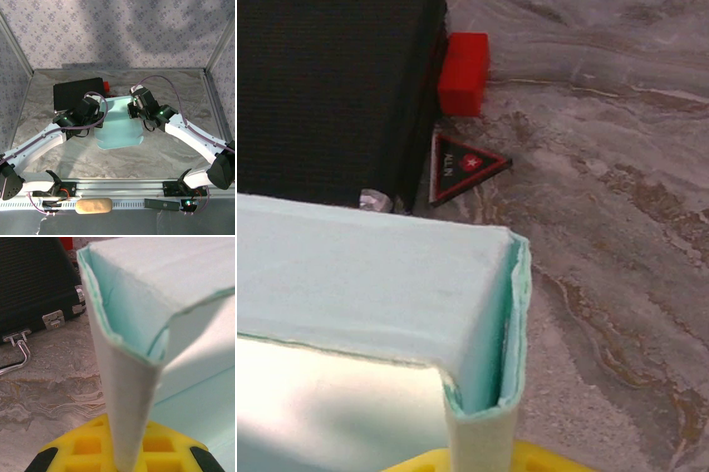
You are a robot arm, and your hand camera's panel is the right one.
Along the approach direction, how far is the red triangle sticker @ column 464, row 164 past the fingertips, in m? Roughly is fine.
0.30 m
